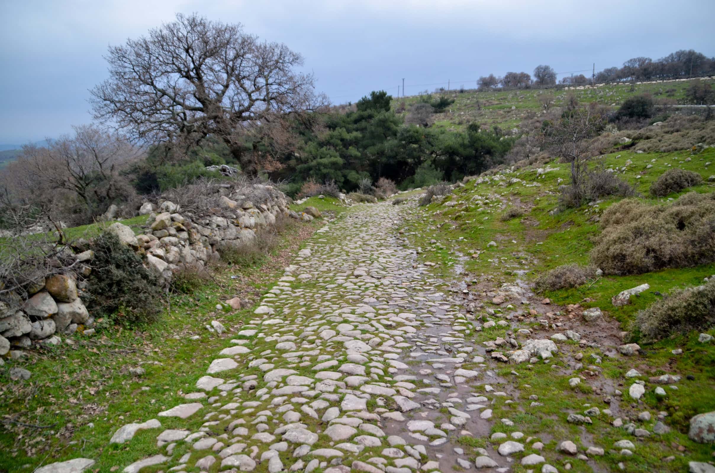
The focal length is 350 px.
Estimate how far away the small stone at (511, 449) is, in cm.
288.5
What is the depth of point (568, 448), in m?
2.768
